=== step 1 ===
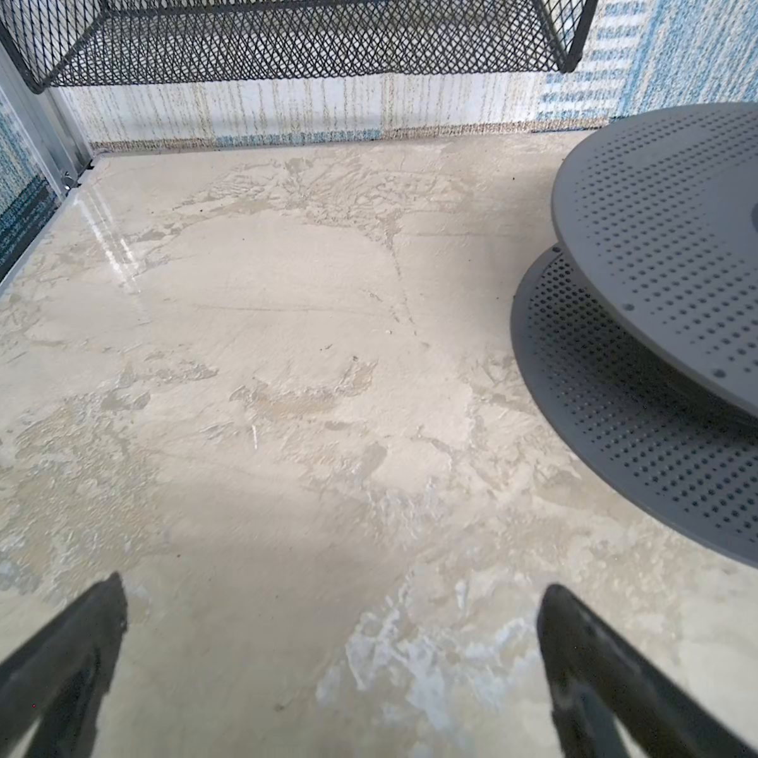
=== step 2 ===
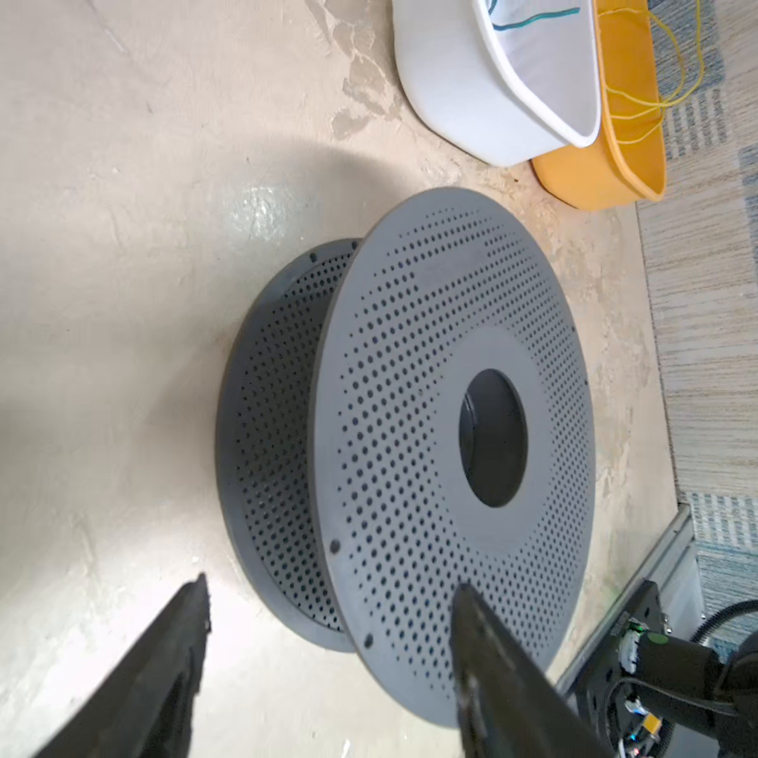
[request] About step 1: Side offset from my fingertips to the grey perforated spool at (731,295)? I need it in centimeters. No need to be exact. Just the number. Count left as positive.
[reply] -14
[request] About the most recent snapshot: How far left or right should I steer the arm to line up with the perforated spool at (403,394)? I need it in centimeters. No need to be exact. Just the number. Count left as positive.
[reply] -3
